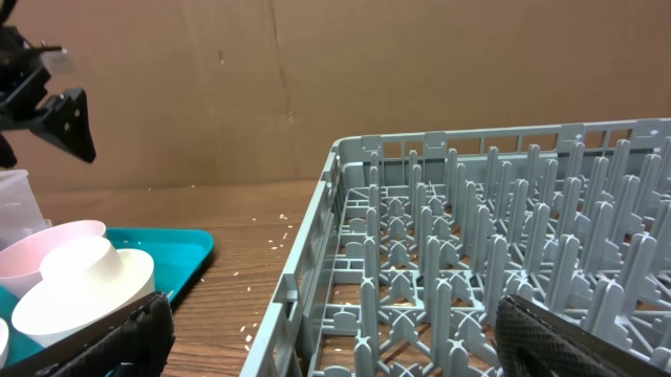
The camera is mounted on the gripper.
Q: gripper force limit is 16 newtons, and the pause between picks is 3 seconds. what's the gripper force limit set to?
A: the gripper force limit is 16 newtons.
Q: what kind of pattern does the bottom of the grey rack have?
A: it has an open lattice pattern with rows of upright pegs sticking up from it.
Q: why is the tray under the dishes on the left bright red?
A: it isn't red, the tray on the left is teal.
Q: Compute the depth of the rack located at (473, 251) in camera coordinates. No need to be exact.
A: Roughly 0.34m.
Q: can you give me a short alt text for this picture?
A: an empty grey dish rack on a wooden surface, beside a teal tray holding pink and cream dishes.
